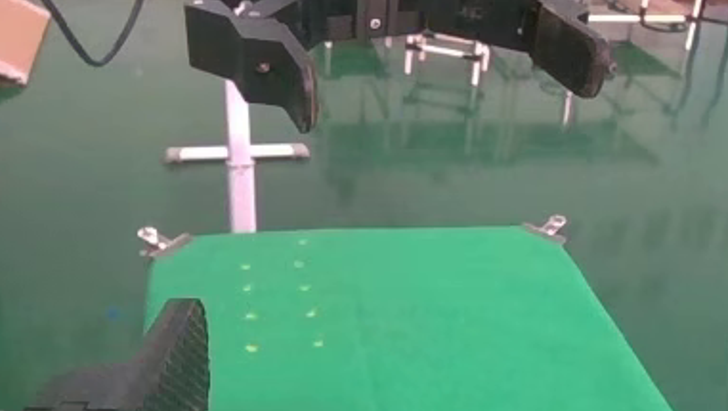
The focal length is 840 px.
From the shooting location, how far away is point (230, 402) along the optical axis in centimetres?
93.2

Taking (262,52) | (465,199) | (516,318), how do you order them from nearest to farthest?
(262,52) → (516,318) → (465,199)

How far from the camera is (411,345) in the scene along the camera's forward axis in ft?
3.314

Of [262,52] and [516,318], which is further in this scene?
[516,318]

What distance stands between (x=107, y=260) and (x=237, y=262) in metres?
1.081

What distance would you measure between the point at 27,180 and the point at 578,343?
2.028m

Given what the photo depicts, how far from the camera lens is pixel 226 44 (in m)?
0.299

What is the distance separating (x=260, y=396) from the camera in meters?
0.938

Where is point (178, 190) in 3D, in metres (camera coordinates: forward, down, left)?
(2.514, -0.040, 0.541)

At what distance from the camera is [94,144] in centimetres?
279.2

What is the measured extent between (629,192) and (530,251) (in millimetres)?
1654

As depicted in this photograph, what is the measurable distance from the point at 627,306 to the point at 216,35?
201.6 cm

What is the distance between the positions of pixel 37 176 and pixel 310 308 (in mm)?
1763

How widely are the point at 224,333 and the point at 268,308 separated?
0.070 m

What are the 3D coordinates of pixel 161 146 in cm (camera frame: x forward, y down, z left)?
(277.1, -18.5, 64.8)

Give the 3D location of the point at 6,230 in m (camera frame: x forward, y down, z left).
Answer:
(2.309, 0.071, 0.955)

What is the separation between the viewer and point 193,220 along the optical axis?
2.365 meters

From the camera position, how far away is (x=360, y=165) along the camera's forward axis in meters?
2.927

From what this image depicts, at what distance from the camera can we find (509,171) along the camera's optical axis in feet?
9.383

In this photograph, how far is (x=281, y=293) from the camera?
1122 mm

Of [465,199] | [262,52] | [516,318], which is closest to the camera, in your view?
[262,52]
